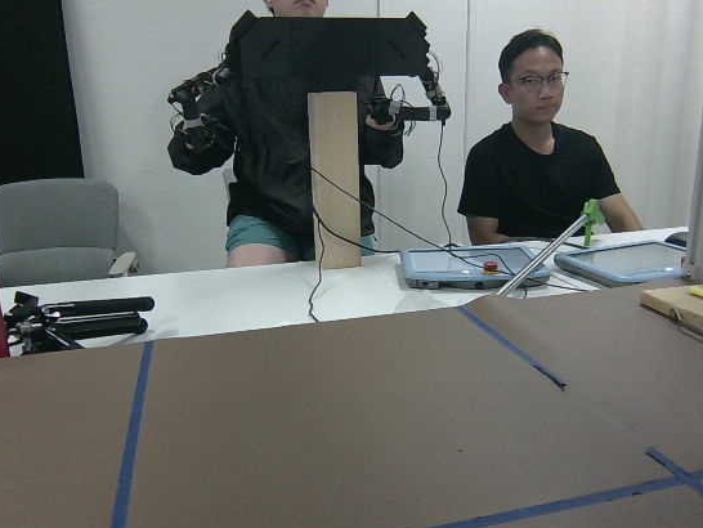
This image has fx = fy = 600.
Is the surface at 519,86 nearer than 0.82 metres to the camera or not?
no
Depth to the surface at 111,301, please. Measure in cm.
Approximately 95.8 centimetres.
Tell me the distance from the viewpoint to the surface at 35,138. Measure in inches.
The depth is 86.0 inches.
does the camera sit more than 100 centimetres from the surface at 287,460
no
